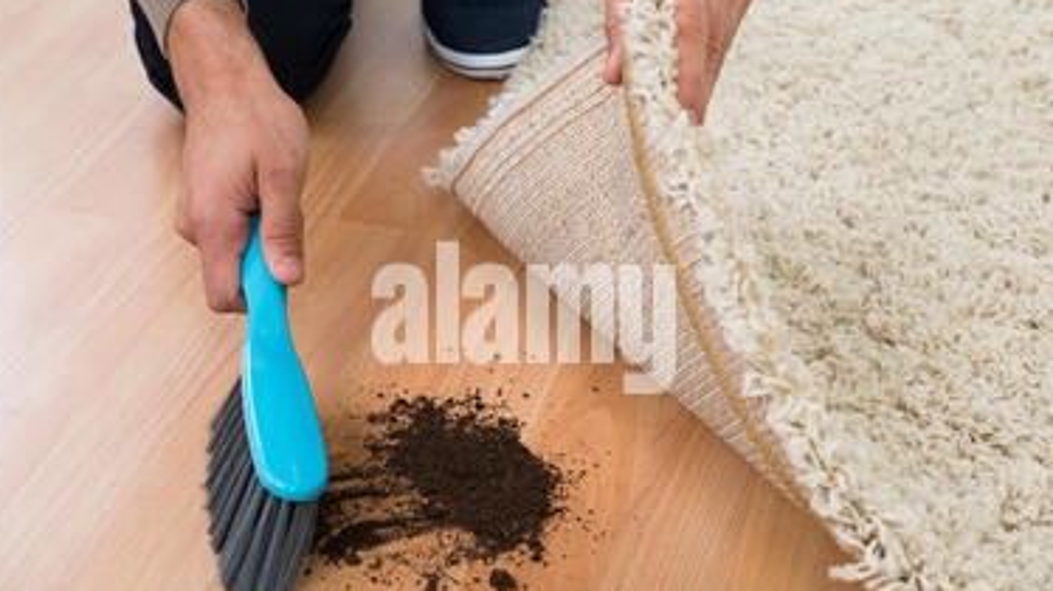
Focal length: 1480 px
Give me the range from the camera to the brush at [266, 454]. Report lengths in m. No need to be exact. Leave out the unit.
0.84

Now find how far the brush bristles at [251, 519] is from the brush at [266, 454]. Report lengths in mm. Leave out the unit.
50

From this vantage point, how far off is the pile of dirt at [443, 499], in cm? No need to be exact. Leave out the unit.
91

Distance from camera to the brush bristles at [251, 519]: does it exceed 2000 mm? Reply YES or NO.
NO.

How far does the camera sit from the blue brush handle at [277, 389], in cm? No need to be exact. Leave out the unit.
86

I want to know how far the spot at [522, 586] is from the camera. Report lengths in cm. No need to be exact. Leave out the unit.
88

